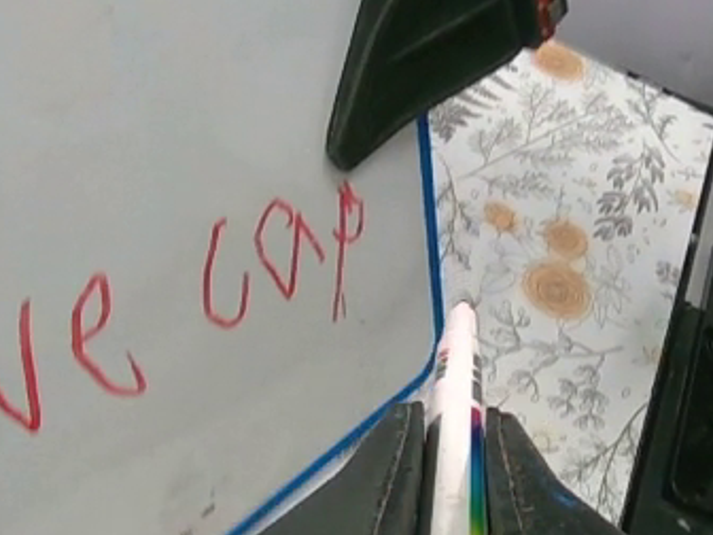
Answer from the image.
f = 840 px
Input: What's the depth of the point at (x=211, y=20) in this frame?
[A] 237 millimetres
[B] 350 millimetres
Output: [A]
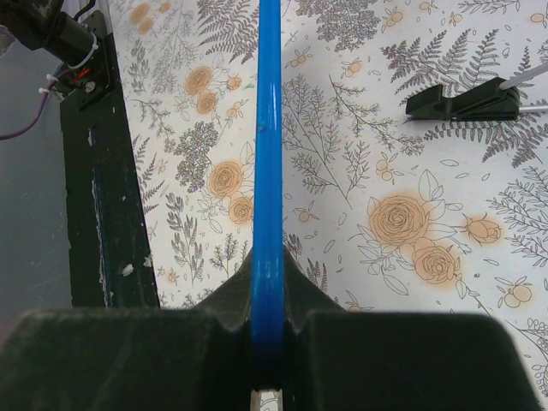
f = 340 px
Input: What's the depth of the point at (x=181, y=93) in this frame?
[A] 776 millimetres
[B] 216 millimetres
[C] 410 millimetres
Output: [C]
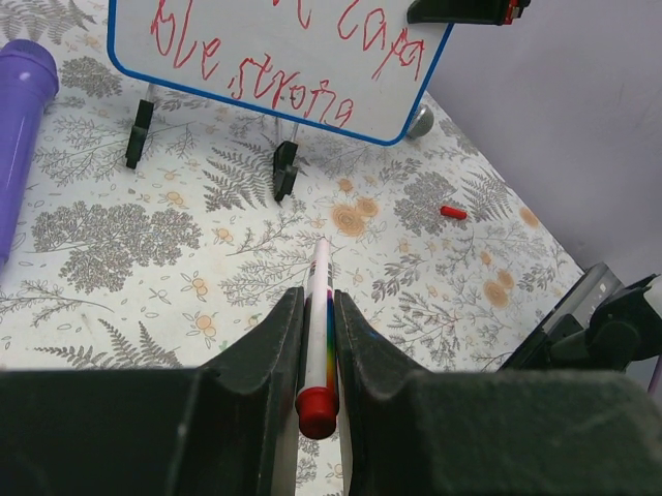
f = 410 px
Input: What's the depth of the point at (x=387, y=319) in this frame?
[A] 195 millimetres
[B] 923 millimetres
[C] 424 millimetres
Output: [C]
